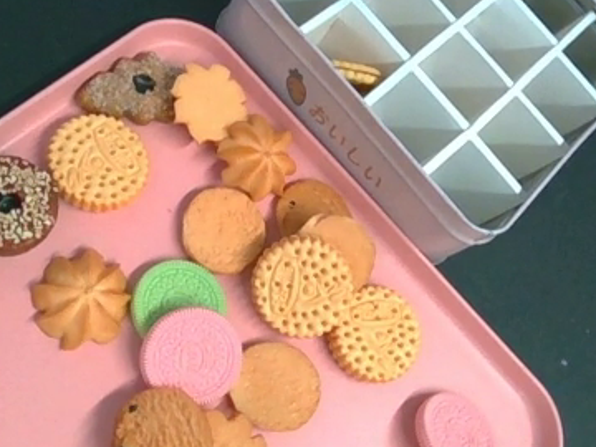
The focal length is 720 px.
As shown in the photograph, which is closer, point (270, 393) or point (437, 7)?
point (270, 393)

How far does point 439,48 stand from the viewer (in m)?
0.387

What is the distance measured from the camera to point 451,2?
416mm

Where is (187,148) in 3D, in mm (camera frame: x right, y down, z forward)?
(-56, -38, 356)

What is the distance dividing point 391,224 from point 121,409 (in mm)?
164

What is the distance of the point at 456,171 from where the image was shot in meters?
0.379

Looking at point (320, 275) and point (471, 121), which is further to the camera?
point (471, 121)

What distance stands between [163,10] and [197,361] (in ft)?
0.619

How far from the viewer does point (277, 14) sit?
340 millimetres

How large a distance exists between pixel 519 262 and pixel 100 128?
243 mm

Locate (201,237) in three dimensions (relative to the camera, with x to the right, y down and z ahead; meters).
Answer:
(-0.046, 0.007, 0.338)

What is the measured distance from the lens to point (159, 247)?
0.335m

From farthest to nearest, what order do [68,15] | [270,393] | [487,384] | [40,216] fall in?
[487,384] > [68,15] > [270,393] > [40,216]

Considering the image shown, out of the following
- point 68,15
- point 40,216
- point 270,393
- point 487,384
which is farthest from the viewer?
point 487,384

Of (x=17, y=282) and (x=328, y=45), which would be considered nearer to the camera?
(x=17, y=282)

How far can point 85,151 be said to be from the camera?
0.324 meters

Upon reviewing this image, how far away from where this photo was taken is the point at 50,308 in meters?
0.300

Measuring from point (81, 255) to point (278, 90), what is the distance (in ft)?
0.443

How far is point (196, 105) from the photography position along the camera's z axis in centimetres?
34.8

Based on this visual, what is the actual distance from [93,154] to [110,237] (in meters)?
0.039

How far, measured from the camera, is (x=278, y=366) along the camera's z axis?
332mm

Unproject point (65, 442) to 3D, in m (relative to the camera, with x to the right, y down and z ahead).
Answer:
(-0.097, 0.091, 0.292)

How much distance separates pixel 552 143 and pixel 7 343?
0.948ft
